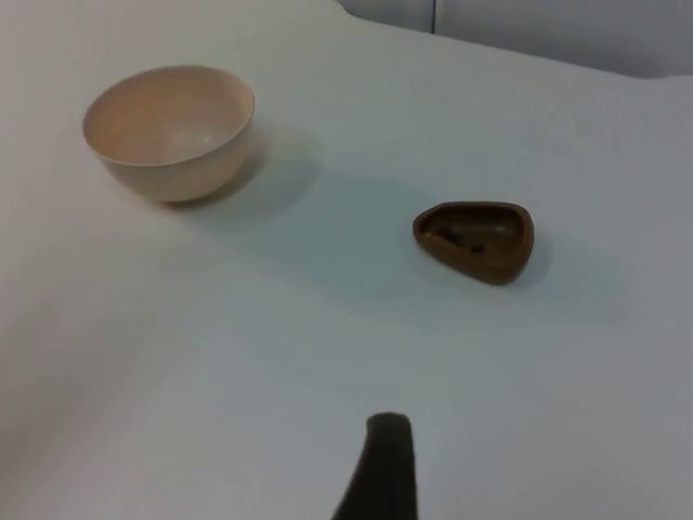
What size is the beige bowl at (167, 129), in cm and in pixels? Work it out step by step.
Physical size ~ 13.6 cm
Opposite edges: (83, 133), (248, 133)
Apparent size = 248 - 83 = 165 px
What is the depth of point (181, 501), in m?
0.404
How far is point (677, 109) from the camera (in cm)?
64.7
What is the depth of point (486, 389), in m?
0.446
